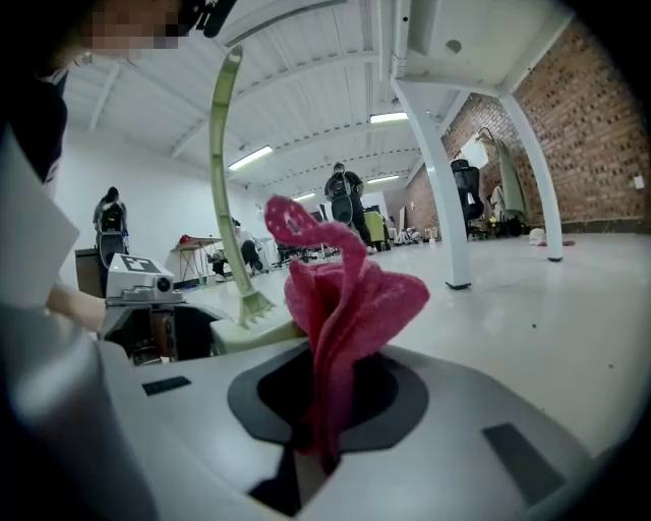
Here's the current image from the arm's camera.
What's the distance from my viewpoint to the surface at [245, 169]?
Answer:
Around 3.55 m.
How far is the surface at [410, 146] from me, looking through this camera?
Answer:
Around 3.63 m.
Give me the depth of the surface at [447, 209].
Answer:
Around 0.32 m.
Checking: how far is the surface at [317, 176] from my camera right now?
Answer:
Around 5.12 m.
At what distance from the camera does the surface at [370, 150] appear?
Answer:
Around 3.85 m.
Along the viewing direction, how far away is the surface at [310, 163]?
Answer:
Around 4.20 m.
More than 3 m between the camera and the surface at [363, 154]? (Y/N)
Answer:
Y.
